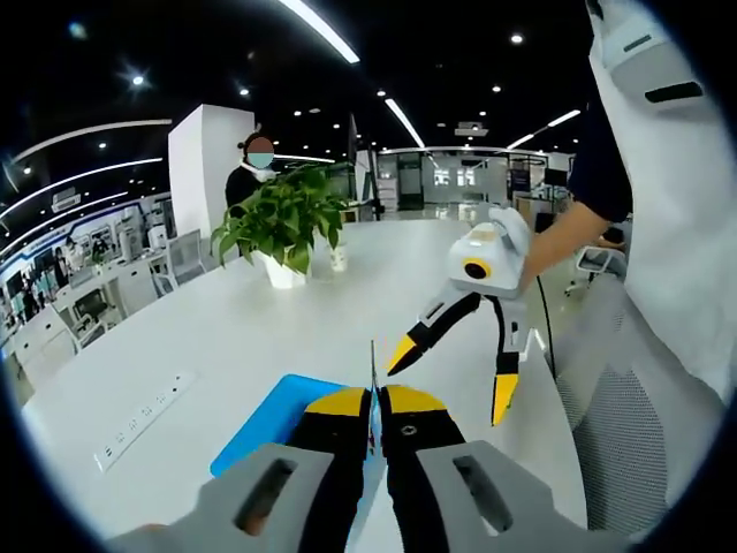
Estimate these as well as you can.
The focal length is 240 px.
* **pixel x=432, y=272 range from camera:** 725 mm
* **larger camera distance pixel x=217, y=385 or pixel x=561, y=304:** Pixel x=561, y=304
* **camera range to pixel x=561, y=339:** 302 mm
